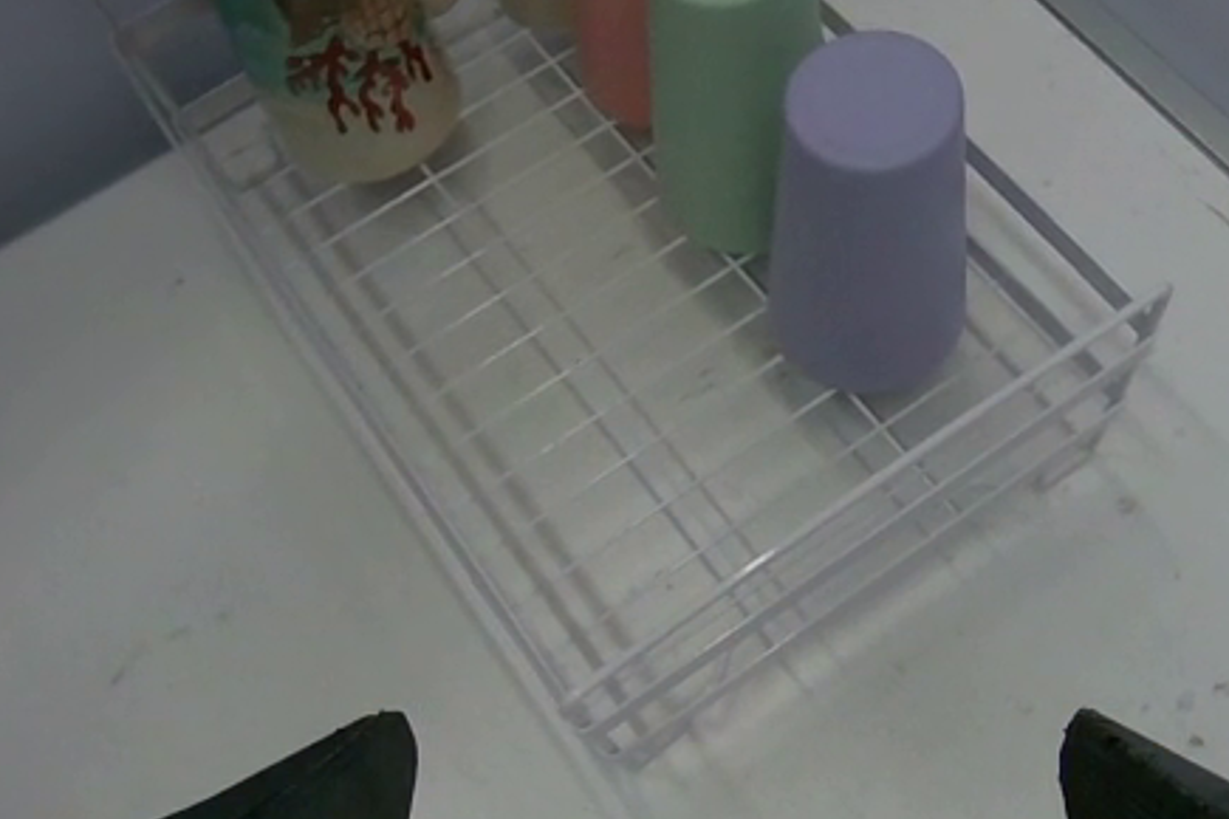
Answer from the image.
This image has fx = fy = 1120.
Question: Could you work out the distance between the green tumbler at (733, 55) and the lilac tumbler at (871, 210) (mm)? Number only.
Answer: 88

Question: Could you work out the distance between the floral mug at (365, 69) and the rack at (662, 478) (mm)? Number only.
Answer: 219

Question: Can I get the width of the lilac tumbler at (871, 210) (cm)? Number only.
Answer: 6.9

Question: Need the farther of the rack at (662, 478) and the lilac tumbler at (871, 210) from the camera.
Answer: rack

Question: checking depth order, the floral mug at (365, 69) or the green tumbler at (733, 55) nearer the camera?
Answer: green tumbler

